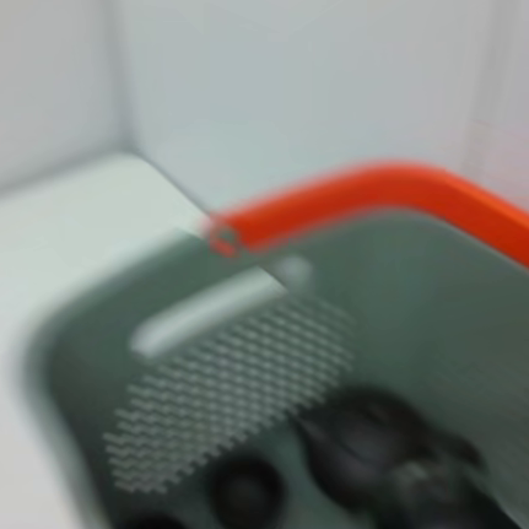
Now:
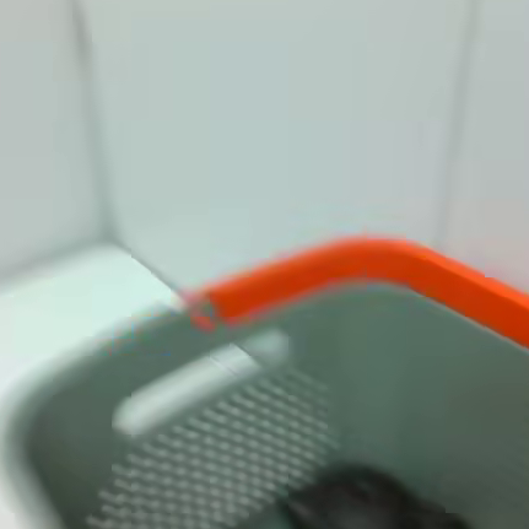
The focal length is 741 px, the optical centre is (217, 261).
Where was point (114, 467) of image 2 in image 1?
[130, 387]
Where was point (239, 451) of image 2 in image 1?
[254, 372]
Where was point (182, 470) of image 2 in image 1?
[196, 390]
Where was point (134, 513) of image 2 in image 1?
[148, 429]
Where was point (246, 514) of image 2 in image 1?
[257, 430]
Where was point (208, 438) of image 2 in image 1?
[223, 360]
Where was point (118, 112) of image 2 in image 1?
[138, 14]
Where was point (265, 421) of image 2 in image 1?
[281, 344]
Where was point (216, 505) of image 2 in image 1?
[229, 421]
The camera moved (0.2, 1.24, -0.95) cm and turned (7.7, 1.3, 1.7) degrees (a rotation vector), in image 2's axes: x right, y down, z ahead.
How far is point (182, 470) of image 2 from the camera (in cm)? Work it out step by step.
Same point in image 1: (196, 390)
Lens distortion: small
Corrected for the turn = (196, 390) rotated by (-7.7, -1.3, -1.7) degrees = (184, 497)
Parallax in y = 497 - 470 = 27 px
Pixels from centre = 497 - 261 = 236 px
Depth = (focal length · move down - pixels from centre · move ahead) / parallax = (741 · 1.24 - 236 · (-0.95)) / 27 = (918.84 - (-224.2)) / 27 = 1143.04 / 27 = 42.3 cm
